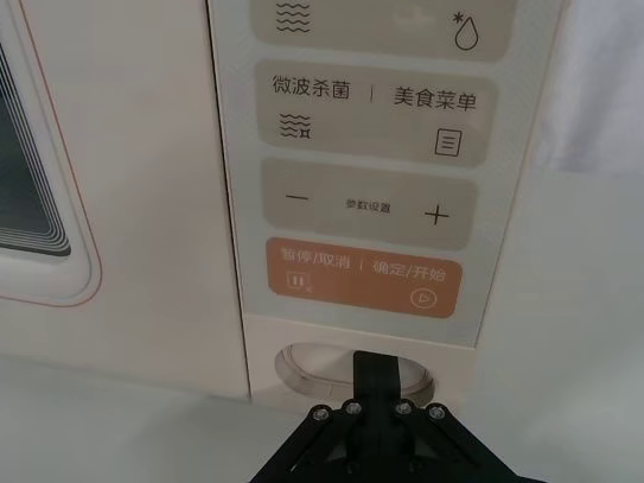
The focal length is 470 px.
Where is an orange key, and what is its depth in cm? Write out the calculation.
Position in the image: (363, 279)
Edge pixels: (267, 264), (458, 291)
Size in the image = √((458 − 267)² + (291 − 264)²) = 193 px
Real size ≈ 5.9 cm
Depth = focal length × real size / size in the image = 470 × 5.9 / 193 = 14.4 cm
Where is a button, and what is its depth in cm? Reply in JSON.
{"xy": [310, 364], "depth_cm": 16.8}
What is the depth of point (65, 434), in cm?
18.5
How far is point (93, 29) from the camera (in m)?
0.117
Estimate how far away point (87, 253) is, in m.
0.160
